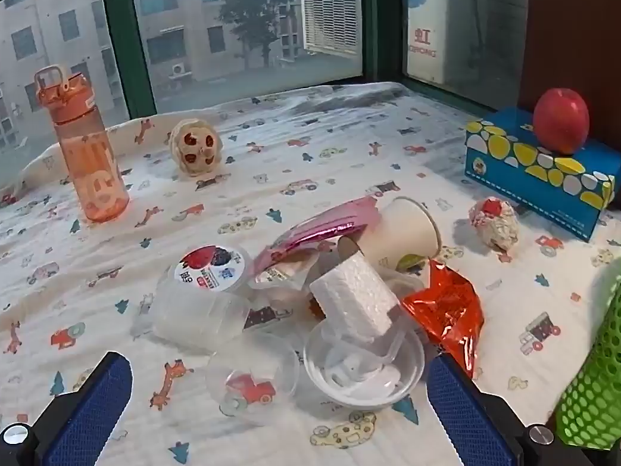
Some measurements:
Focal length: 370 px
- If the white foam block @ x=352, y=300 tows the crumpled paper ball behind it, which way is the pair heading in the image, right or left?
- Left.
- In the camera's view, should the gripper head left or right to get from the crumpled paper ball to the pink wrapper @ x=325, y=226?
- Left.
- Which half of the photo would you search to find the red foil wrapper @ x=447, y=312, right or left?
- Right.
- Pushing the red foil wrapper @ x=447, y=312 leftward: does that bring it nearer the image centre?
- Yes.
